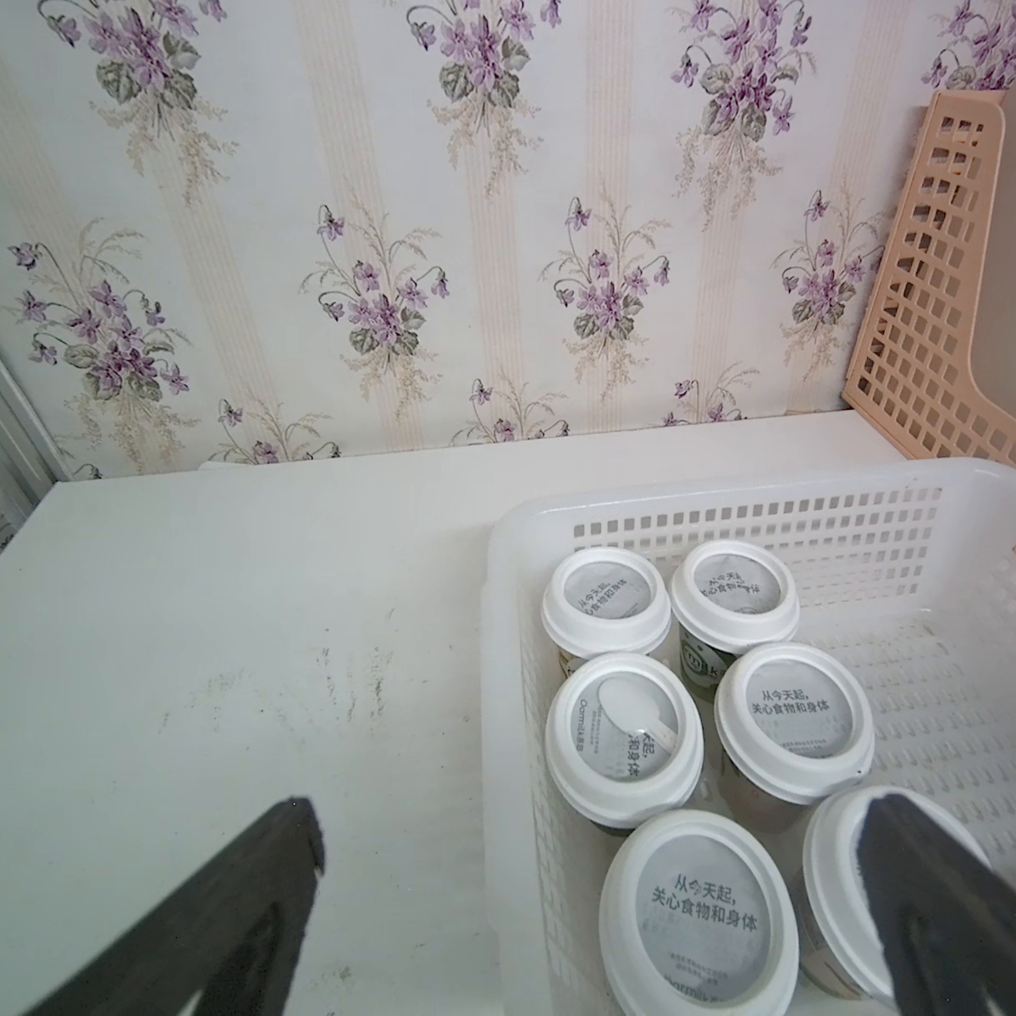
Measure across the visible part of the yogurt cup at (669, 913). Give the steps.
Physical size ~ 6.8 cm
Edge pixels: (599, 913), (792, 913)
Size in pixels = 792 - 599 = 193 px
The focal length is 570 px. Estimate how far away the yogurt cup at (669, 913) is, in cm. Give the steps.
Distance = focal length * physical size / size in pixels = 570 * 6.8 / 193 = 20.1 cm
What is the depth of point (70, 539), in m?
0.46
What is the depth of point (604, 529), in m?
0.34
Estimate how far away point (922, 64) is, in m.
0.50
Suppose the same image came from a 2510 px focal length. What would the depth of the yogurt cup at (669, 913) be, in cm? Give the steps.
Distance = focal length * physical size / size in pixels = 2510 * 6.8 / 193 = 88.4 cm
